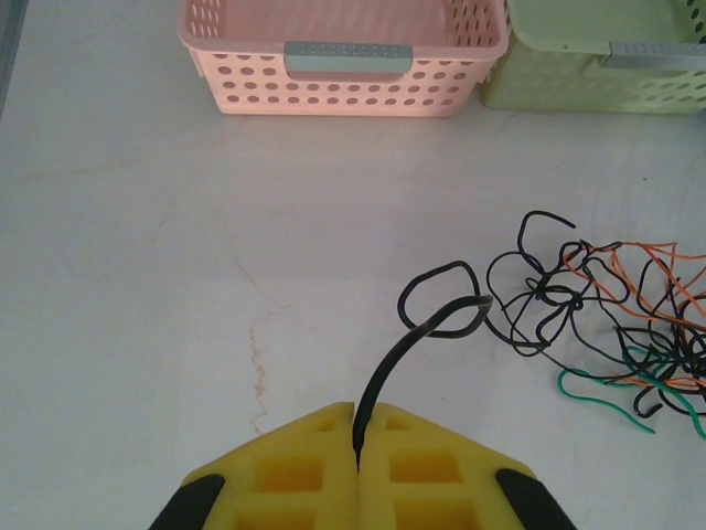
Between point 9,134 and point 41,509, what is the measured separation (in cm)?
26.2

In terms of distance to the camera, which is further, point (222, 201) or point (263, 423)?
point (222, 201)

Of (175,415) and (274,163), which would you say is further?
(274,163)

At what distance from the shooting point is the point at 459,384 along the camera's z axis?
292 millimetres

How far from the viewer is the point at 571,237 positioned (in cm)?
33.2

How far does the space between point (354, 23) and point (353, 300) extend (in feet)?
0.795

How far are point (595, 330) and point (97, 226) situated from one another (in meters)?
0.364

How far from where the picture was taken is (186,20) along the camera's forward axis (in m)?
0.265

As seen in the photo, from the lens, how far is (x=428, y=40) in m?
0.372

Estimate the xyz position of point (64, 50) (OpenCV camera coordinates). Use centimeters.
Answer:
(-23.3, -17.2, 34.6)

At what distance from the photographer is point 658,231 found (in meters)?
0.339

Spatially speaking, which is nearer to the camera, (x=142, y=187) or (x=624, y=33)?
(x=142, y=187)

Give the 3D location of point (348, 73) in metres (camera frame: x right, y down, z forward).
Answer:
(-0.004, -0.127, 0.288)

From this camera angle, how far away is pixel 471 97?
1.188 feet

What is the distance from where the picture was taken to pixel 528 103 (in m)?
0.350

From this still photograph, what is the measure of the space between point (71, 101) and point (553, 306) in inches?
15.64

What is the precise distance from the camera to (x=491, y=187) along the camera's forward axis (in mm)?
339
